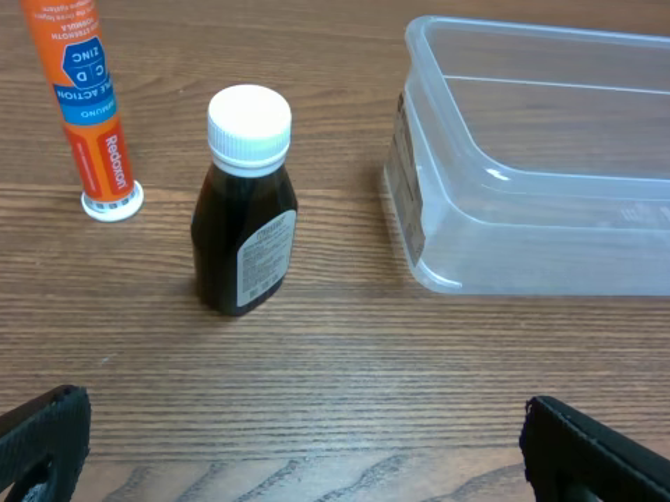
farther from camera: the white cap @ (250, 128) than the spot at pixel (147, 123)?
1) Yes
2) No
2)
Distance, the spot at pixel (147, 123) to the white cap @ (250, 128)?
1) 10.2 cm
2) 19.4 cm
2)
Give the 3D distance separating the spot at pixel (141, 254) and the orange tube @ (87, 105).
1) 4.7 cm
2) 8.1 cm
2)
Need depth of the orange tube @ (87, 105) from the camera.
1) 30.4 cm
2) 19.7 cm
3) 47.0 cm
2)
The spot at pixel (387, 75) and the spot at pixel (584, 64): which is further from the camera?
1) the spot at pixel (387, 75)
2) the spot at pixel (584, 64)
1)
